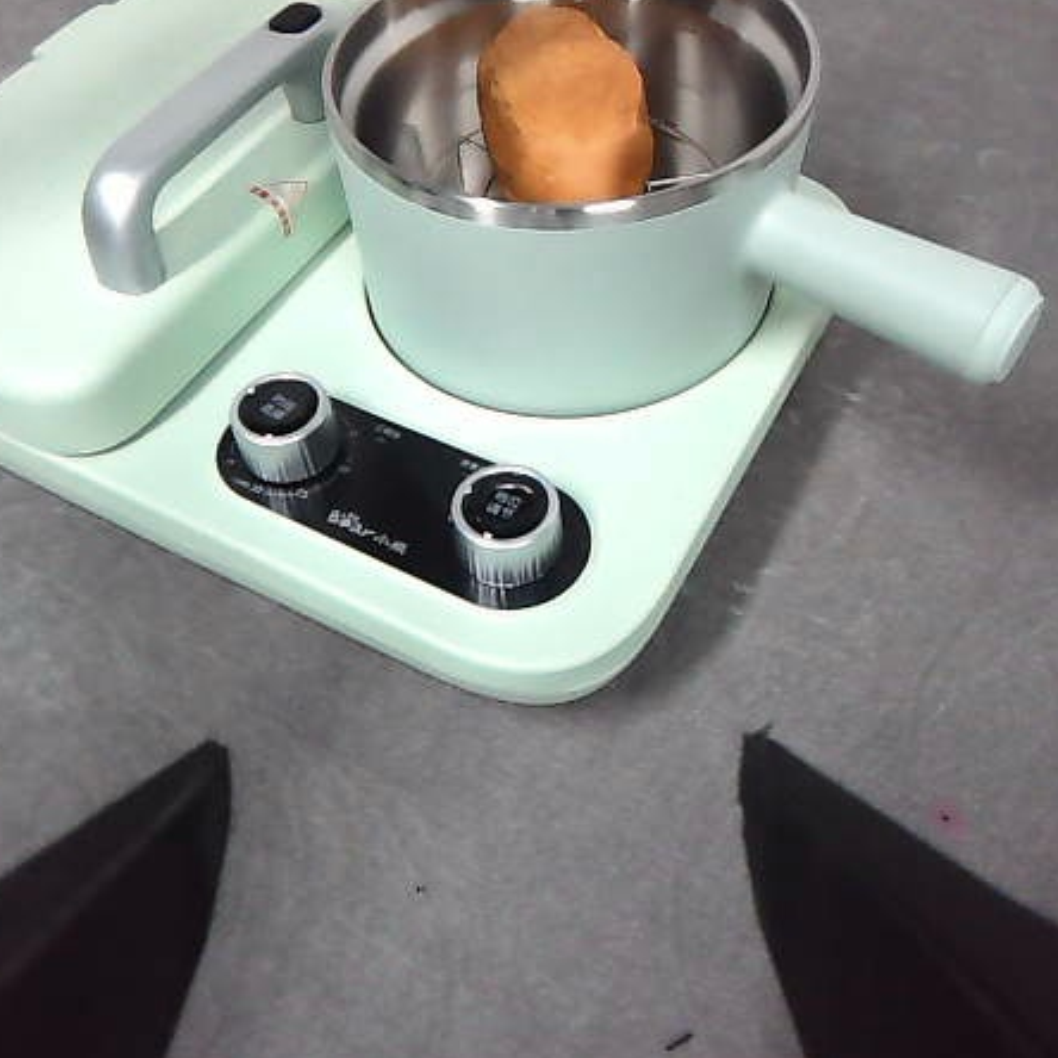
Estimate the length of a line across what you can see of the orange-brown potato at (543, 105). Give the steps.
Real span ~ 5.3 cm
Endpoints: (479, 111), (643, 97)
Apparent span = sqrt((643 - 479)**2 + (111 - 97)**2) = 165 px
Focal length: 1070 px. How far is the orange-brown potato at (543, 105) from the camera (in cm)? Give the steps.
Distance = focal length * real span / apparent span = 1070 * 5.3 / 165 = 34.4 cm
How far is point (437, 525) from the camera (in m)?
0.34
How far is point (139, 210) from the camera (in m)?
0.35
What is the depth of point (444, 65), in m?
0.38
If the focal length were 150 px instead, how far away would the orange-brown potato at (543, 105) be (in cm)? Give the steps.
Distance = focal length * real span / apparent span = 150 * 5.3 / 165 = 4.8 cm
